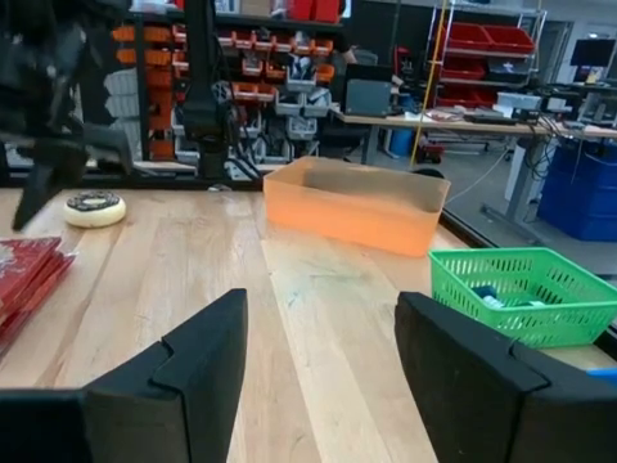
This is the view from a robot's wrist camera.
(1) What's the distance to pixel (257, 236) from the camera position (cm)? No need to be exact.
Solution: 60 centimetres
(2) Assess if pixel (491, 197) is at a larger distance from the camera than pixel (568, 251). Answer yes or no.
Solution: Yes
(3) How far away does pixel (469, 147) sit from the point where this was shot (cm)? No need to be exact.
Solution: 469 centimetres
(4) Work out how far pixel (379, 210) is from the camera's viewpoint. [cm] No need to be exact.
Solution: 56 centimetres
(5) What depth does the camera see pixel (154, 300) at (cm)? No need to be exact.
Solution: 42 centimetres
